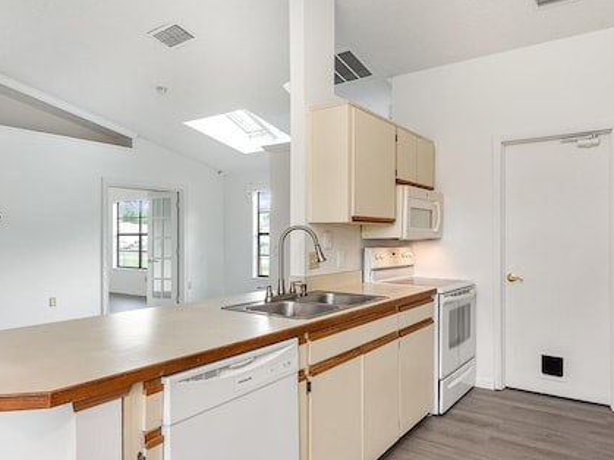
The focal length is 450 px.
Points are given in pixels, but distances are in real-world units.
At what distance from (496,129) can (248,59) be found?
7.68ft

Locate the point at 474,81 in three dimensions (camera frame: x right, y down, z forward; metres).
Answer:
(1.41, -1.25, 3.64)

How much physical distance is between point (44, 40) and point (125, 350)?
12.5 ft

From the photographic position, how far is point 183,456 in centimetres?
137

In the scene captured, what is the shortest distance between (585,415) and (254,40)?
3.91 meters

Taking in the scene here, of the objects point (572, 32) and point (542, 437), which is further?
point (572, 32)

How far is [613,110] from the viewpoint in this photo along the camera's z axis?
303 centimetres

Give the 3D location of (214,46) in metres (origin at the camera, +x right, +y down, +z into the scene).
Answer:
(-0.80, -1.63, 4.08)

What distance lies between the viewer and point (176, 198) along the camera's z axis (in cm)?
735

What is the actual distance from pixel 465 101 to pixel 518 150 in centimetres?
61

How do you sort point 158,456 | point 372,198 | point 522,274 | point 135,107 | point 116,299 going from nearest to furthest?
point 158,456
point 372,198
point 522,274
point 135,107
point 116,299

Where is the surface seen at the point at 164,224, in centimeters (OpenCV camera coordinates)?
(-228, -8, 755)

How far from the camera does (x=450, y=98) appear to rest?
3.76 metres

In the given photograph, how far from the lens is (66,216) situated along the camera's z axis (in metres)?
5.96

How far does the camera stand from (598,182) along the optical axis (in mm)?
3151

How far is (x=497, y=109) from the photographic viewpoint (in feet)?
11.6

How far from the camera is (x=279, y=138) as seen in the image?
257 inches

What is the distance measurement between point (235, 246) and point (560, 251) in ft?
18.6

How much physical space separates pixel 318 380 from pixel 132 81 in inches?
166

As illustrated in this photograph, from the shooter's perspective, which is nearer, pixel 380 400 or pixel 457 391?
pixel 380 400

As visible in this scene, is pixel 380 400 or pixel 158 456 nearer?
pixel 158 456

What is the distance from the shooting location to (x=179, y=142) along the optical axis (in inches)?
268

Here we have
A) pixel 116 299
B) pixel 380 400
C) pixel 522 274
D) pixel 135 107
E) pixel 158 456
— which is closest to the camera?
pixel 158 456
